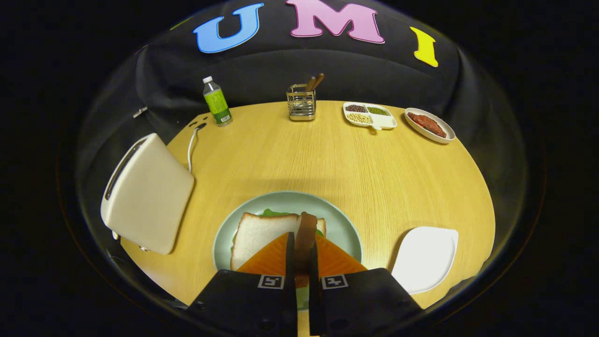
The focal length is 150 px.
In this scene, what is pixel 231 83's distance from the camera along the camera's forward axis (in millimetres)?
480

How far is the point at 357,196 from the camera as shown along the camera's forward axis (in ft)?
0.802

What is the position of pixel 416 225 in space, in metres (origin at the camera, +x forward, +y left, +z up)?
(0.191, -0.189, -0.097)

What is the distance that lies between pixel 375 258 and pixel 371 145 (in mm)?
272

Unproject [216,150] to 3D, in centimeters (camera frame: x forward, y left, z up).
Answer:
(36.6, 23.4, 7.4)

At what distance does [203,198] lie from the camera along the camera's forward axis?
10.25 inches

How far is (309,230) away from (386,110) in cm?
50.2

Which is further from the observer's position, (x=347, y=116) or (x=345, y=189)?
(x=347, y=116)

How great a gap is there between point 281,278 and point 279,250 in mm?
44

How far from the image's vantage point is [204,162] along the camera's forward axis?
337mm

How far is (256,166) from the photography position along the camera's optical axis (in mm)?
312

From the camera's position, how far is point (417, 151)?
11.93 inches

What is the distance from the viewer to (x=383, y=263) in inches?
6.42

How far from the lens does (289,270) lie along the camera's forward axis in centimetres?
7.9

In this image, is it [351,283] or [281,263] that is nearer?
[351,283]

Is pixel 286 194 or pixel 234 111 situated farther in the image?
pixel 234 111

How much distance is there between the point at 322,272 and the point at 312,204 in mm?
146

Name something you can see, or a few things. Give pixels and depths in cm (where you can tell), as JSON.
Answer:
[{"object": "toaster", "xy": [147, 201]}, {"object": "bowl", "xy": [429, 124]}, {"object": "bare white tray", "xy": [426, 257]}, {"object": "divided dish", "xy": [370, 115], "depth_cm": 39.2}, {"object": "plate", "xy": [346, 225], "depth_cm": 19.5}]
